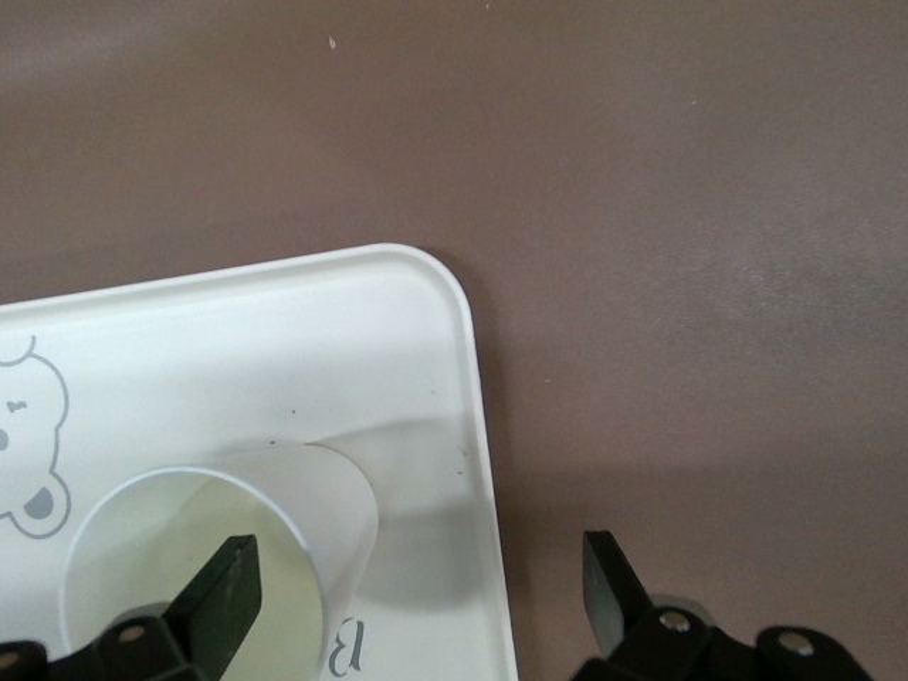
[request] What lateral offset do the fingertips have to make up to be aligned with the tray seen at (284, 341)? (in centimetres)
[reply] Left: 6.0cm
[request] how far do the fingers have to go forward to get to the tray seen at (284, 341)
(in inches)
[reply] 2.7in
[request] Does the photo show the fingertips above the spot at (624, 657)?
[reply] Yes
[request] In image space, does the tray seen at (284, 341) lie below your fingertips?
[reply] No
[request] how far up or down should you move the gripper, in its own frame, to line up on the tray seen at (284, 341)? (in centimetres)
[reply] Up: 5.3cm
